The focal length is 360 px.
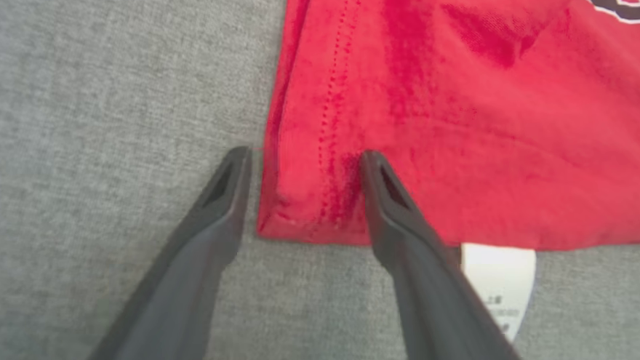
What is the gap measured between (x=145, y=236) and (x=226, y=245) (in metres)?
0.022

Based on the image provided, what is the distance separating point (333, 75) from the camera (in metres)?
0.103

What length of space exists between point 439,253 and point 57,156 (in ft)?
0.285

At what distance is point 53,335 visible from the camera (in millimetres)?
75

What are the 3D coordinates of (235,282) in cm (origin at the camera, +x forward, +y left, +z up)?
(9.1, 2.2, -2.6)

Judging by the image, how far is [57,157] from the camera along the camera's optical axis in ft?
0.250

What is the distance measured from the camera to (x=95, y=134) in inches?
3.15

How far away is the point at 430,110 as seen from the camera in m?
0.114

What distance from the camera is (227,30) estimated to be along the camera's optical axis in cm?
9.6

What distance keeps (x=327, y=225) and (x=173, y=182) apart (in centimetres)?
4.2

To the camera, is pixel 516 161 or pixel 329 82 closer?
pixel 329 82

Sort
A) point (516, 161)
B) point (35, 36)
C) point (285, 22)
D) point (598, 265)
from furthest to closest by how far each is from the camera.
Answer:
point (598, 265), point (516, 161), point (285, 22), point (35, 36)

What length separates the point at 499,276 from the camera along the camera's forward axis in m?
0.117

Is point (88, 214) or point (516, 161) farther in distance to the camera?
point (516, 161)

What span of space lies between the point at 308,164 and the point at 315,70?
2.8 cm

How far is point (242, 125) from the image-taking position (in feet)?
0.311

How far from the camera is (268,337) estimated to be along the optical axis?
0.309 ft

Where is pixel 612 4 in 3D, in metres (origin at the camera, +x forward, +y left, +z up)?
(0.161, -0.136, 0.081)

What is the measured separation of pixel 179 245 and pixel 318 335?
0.159 ft

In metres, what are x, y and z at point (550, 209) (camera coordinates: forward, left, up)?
(0.129, -0.080, -0.010)

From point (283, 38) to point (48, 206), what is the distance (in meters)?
0.074

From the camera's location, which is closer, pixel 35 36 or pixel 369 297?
pixel 35 36

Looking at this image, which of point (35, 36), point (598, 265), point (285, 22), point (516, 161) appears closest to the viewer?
point (35, 36)
